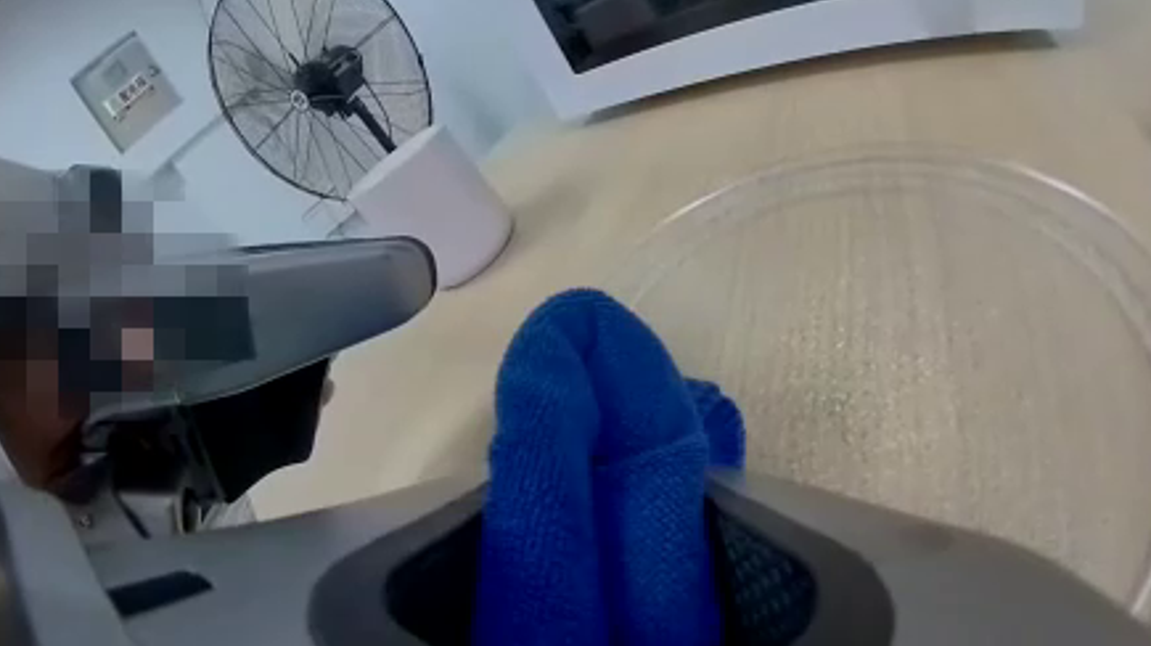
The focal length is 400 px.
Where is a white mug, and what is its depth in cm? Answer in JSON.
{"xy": [429, 194], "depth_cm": 23.7}
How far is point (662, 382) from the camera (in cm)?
9.6
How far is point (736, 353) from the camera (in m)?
0.140
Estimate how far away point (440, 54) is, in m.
1.291
